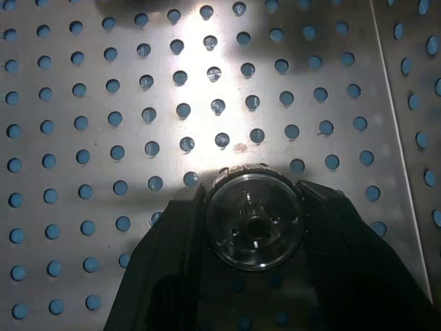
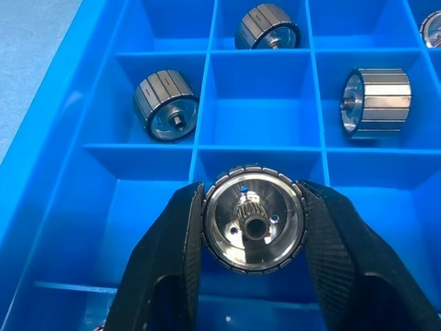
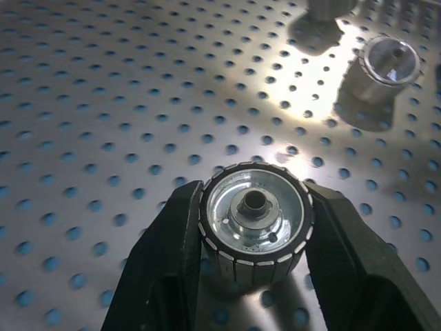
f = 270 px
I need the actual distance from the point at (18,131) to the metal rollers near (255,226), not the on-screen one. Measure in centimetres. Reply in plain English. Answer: I get 14.7 centimeters.
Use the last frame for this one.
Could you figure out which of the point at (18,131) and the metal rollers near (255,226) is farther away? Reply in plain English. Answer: The point at (18,131) lies farther out.
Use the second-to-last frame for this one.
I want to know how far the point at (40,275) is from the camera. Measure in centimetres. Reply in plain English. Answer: The camera is 8.7 centimeters from the point at (40,275).
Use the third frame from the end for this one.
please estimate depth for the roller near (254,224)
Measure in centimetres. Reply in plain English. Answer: I'd estimate 9.4 centimeters.
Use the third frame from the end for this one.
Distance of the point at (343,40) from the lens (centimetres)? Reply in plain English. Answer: Depth: 12.1 centimeters.
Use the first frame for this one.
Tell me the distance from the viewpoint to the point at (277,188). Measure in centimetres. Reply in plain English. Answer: Depth: 9.7 centimeters.
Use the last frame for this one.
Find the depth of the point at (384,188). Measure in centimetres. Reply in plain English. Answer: 14.6 centimeters from the camera.
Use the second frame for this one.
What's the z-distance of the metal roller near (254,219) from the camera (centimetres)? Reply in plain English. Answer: Close to 8.8 centimeters.
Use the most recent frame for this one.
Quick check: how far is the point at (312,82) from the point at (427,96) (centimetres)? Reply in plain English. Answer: The distance is about 7.9 centimeters.
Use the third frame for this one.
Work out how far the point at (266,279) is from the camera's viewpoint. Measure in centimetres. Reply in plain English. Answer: Approximately 9.2 centimeters.
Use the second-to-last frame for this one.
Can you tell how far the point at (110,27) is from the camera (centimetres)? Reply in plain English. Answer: About 13.6 centimeters from the camera.
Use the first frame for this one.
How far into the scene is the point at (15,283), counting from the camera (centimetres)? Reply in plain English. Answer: Approximately 11.3 centimeters.
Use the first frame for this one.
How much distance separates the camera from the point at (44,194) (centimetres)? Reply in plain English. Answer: I'd estimate 11.6 centimeters.
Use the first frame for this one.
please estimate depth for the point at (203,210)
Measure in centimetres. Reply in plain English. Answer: 10.0 centimeters or so.
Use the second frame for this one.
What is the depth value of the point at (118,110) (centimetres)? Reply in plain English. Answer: Roughly 14.6 centimeters.
